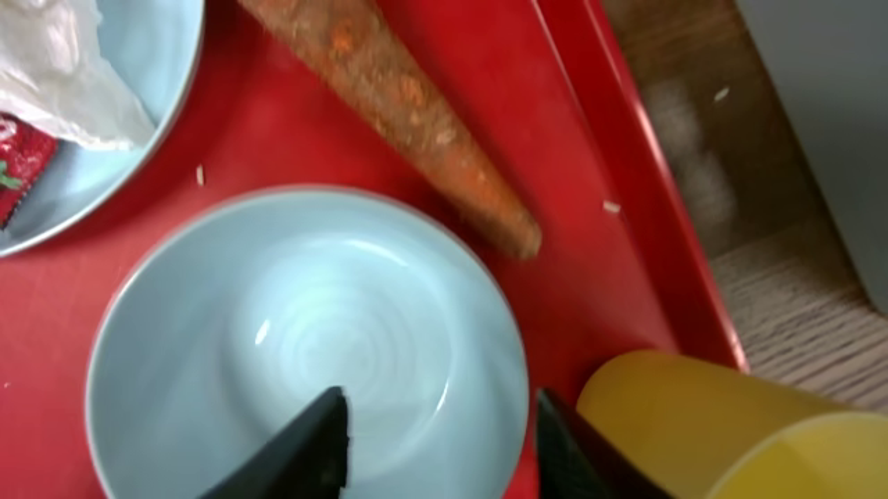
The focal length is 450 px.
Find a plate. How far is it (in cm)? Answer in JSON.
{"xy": [315, 291], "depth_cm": 16.4}
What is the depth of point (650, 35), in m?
0.17
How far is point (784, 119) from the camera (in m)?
0.18
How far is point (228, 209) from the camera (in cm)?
12.5
